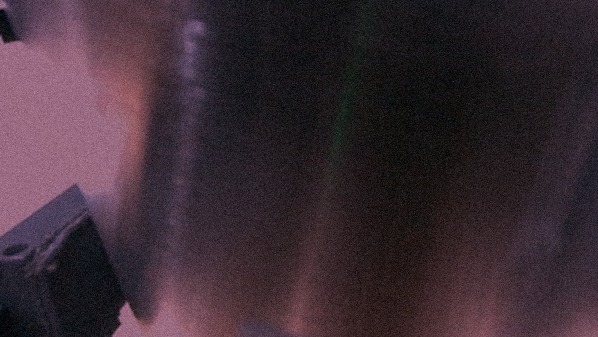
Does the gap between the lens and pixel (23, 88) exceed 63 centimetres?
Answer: Nope
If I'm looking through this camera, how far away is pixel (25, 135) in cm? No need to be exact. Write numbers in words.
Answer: Twenty-eight centimetres
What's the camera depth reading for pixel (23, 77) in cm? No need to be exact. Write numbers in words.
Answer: Thirty-five centimetres
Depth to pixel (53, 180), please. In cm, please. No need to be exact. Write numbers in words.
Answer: Twenty-four centimetres
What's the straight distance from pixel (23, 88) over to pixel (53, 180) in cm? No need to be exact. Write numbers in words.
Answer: Thirteen centimetres
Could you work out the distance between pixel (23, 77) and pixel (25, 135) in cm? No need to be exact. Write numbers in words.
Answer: Nine centimetres
